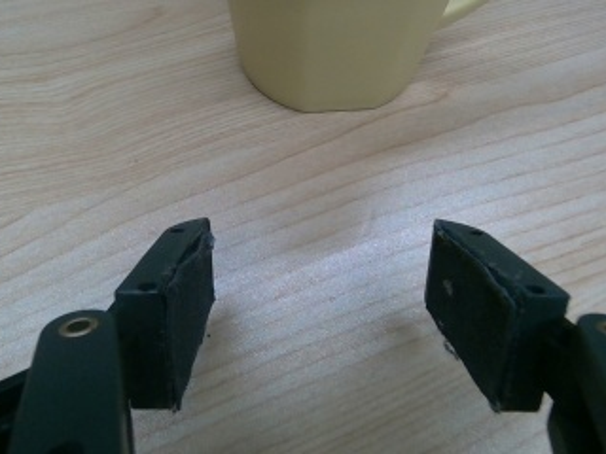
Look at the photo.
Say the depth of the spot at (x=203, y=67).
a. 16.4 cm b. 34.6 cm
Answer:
a
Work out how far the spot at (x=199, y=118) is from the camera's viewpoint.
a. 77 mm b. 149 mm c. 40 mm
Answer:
b
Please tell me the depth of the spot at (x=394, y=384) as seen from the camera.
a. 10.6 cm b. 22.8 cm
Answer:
a
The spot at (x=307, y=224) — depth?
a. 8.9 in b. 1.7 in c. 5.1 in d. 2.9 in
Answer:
c
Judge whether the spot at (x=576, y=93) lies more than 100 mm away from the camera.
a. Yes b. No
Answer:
a
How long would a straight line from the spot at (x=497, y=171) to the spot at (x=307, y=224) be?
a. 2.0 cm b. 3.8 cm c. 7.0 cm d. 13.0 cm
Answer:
c
